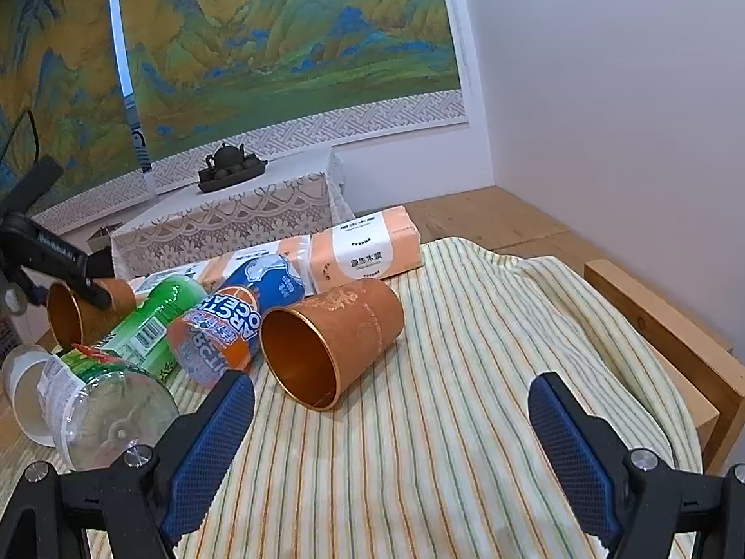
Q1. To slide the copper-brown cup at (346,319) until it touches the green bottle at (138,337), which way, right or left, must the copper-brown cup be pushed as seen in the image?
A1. left

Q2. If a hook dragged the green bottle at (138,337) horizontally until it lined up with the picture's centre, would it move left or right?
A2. right

